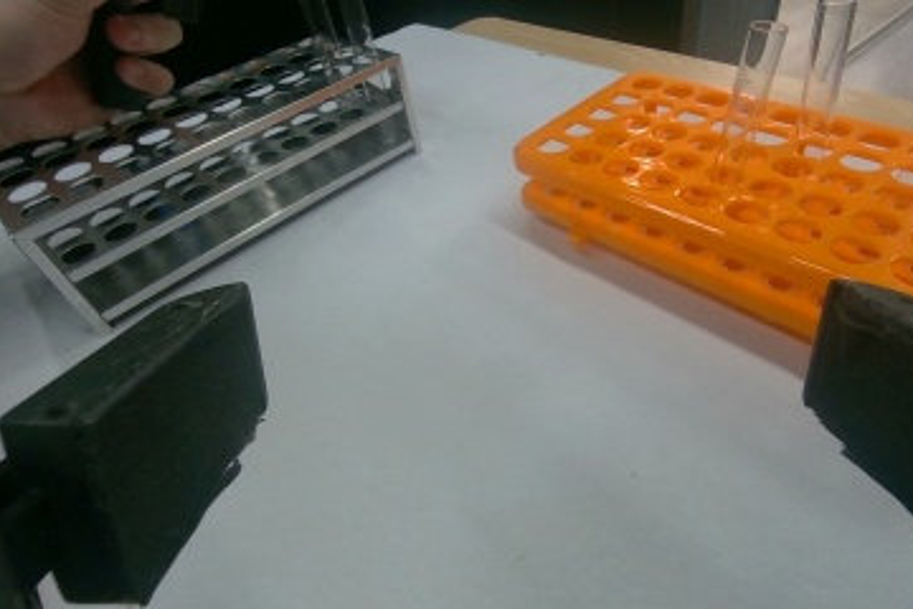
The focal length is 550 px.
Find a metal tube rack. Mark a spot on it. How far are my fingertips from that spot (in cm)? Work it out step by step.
Where the fingertips would meet: at (537, 336), depth ≈ 11.2 cm
Metal tube rack: at (153, 166), depth ≈ 29.5 cm
Forward = object depth − fingertip depth = 29.5 − 11.2 = 18.3 cm
Right of the fingertips ≈ -19.3 cm
Down from the fingertips ≈ -8.1 cm
Total distance = √(forward² + right² + down²) = √(18.3² + (-19.3)² + (-8.1)²) = 27.8 cm
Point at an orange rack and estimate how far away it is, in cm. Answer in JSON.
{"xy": [772, 222], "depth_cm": 23.5}
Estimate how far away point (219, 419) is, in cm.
7.5
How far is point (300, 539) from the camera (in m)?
0.21
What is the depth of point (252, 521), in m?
0.22
